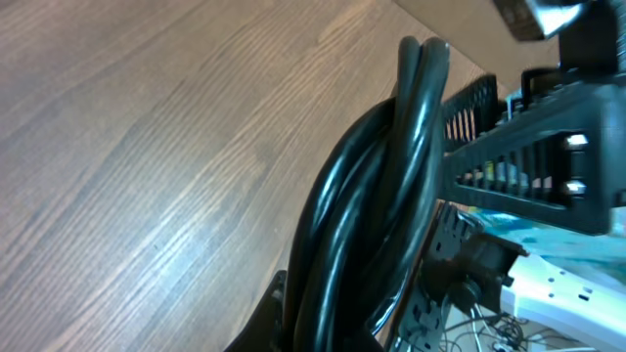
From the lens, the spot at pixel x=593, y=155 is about 130 millimeters away.
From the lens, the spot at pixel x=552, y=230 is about 1072 millimeters away.
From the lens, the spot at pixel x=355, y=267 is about 76 millimeters away.
